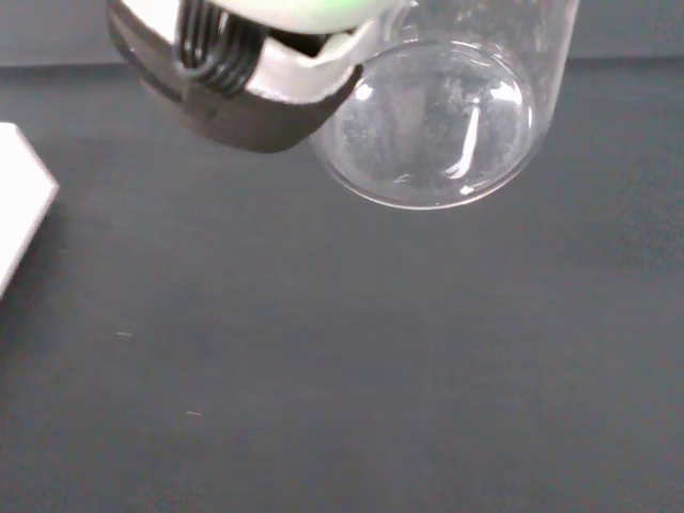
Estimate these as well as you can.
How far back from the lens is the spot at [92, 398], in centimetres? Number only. 25.2
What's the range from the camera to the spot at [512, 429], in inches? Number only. 9.0
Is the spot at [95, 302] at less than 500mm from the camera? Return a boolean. True
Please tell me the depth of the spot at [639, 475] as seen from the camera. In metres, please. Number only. 0.215
